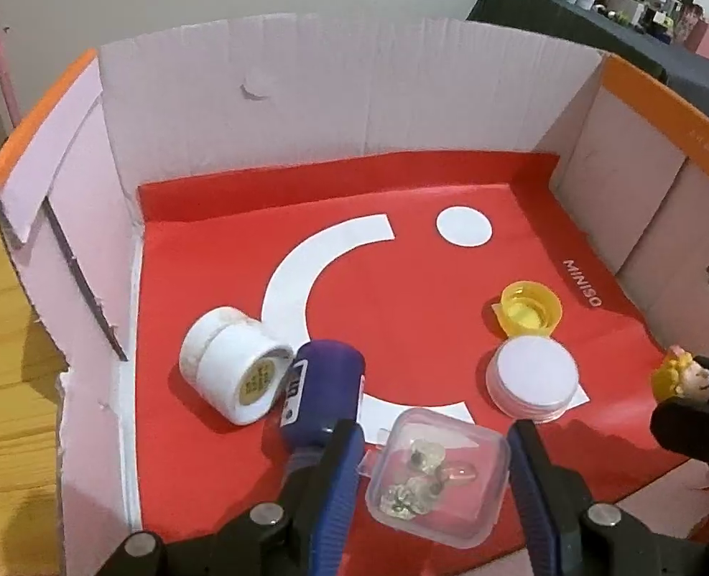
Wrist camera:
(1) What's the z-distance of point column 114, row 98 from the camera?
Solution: Point column 114, row 98 sits about 0.181 meters away.
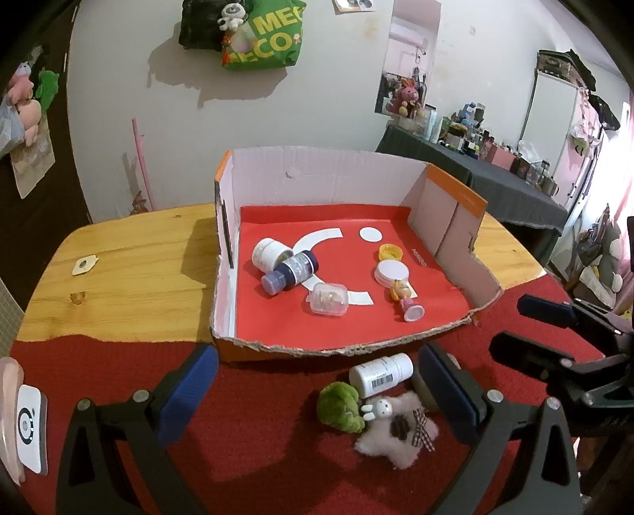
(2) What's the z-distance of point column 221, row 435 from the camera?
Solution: Point column 221, row 435 sits about 0.145 meters away.
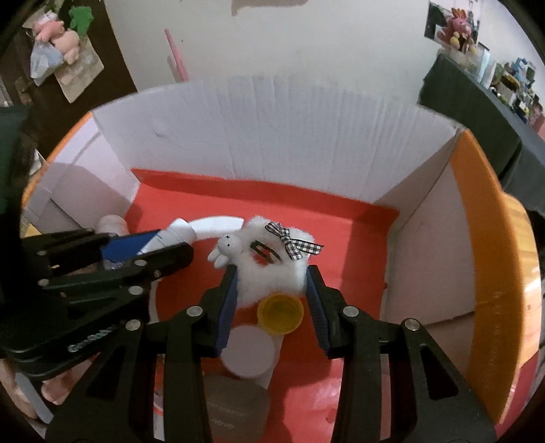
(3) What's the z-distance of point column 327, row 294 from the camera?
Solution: Point column 327, row 294 sits about 0.089 meters away.
